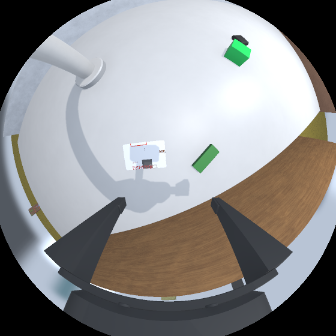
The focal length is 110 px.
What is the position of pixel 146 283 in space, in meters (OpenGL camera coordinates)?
(-0.081, -0.425, -0.239)

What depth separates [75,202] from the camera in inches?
10.16

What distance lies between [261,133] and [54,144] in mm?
587

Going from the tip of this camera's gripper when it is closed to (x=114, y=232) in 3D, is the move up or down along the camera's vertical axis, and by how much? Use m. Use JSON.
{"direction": "down", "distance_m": 0.166}

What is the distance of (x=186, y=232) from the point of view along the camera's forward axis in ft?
1.400

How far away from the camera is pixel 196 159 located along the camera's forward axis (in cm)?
21.4

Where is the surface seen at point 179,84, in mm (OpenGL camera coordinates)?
(22, 165, -175)

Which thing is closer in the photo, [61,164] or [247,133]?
[247,133]

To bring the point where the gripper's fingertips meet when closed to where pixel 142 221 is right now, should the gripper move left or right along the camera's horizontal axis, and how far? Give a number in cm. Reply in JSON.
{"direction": "left", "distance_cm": 6.8}

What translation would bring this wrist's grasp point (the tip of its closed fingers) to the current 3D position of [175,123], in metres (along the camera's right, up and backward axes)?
(0.014, 0.124, -0.077)

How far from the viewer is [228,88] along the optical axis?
17.1cm

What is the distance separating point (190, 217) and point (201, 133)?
0.435 m

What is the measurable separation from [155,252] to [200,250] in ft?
0.674

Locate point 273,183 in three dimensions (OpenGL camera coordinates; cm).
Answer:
(50.4, -7.3, -35.3)

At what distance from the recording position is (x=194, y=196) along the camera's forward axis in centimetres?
23.8

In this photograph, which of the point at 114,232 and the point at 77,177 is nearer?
the point at 77,177

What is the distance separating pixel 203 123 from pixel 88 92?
279 mm

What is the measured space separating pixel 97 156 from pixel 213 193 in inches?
11.12

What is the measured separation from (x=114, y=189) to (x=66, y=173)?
0.181m

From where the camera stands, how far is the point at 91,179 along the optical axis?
233 mm

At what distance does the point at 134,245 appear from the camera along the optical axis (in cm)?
47.0

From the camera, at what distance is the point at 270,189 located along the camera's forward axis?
0.340m

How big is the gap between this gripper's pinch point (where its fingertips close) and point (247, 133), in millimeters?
226

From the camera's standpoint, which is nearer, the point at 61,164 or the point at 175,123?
the point at 175,123

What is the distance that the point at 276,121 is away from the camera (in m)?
0.180
